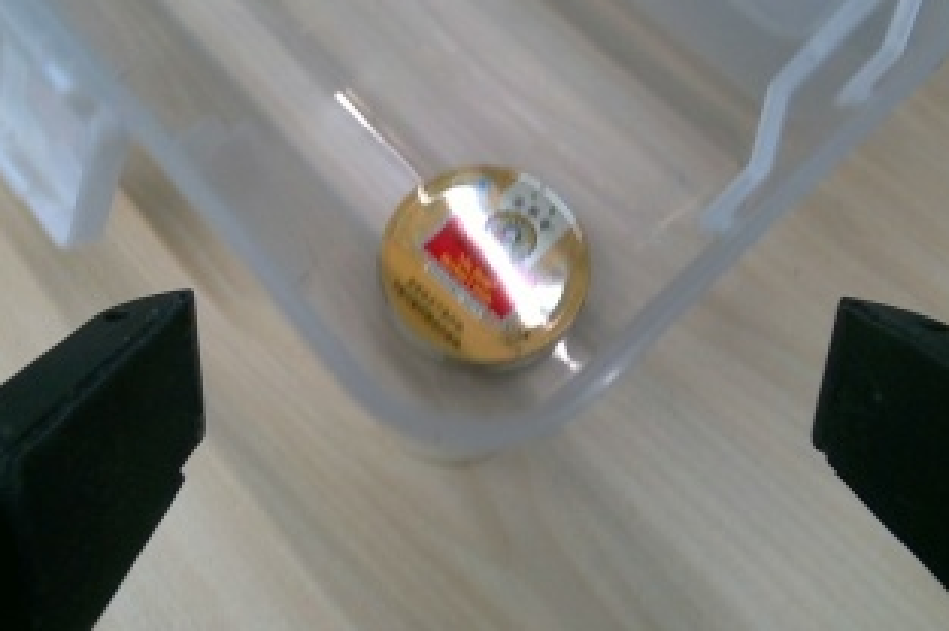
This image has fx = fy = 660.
What is the direct line distance between the round gold-labelled container at (483, 256) and the box at (653, 53)?
=> 0.138 m
width check, the round gold-labelled container vs 0.04 m: is it wider
=> yes
Identify whichever of the box and the round gold-labelled container lies farther from the camera.
=> the box
